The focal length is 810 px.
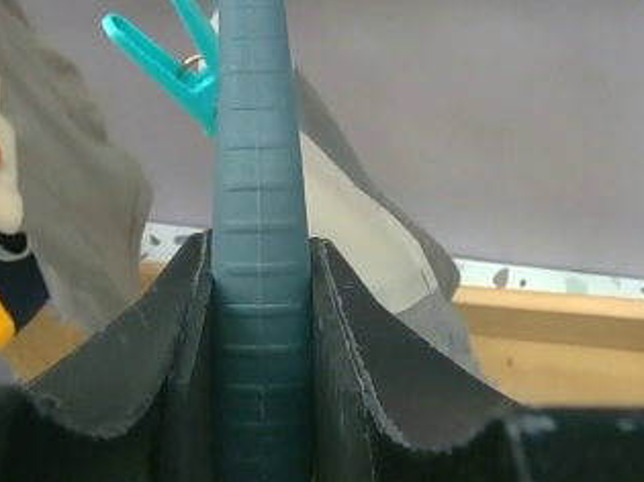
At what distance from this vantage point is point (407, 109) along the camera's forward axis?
583 mm

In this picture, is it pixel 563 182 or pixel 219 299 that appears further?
pixel 563 182

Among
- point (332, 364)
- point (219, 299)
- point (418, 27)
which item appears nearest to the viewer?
point (332, 364)

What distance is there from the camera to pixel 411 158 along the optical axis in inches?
24.63

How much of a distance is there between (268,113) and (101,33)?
0.529 meters

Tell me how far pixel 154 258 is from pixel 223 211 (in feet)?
2.261

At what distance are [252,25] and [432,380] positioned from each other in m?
0.082

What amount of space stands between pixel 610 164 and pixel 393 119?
154 mm

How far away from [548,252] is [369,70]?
22.3 cm

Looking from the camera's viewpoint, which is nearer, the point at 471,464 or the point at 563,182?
the point at 471,464

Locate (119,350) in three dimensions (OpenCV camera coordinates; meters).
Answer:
(-0.023, 0.012, 0.091)

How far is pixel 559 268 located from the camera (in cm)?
67.9

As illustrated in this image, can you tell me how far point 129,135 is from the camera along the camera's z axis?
2.343 feet

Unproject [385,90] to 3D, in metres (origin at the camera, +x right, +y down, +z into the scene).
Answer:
(0.045, -0.108, 0.574)

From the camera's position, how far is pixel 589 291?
25.97 inches

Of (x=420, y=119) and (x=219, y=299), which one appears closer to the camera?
(x=219, y=299)

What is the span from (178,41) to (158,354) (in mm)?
539

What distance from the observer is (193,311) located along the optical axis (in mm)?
105

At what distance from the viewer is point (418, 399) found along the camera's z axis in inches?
3.05

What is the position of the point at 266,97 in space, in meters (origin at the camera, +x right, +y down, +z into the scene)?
(-0.009, -0.024, 0.134)

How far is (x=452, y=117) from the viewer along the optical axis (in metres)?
0.576

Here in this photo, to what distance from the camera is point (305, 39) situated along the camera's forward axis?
1.829 ft

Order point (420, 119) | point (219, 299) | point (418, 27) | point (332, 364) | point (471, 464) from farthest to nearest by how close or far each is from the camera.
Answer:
point (420, 119)
point (418, 27)
point (219, 299)
point (332, 364)
point (471, 464)
